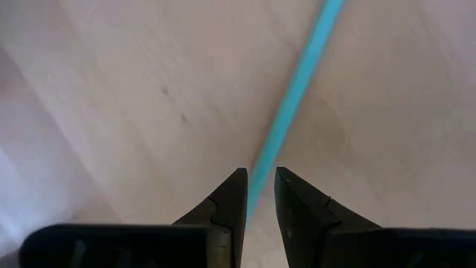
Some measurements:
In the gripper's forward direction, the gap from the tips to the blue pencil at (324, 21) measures 1.7 cm.
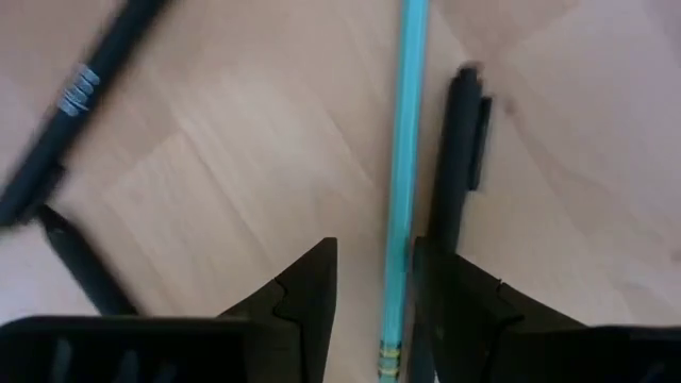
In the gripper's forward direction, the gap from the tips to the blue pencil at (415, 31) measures 1.7 cm.
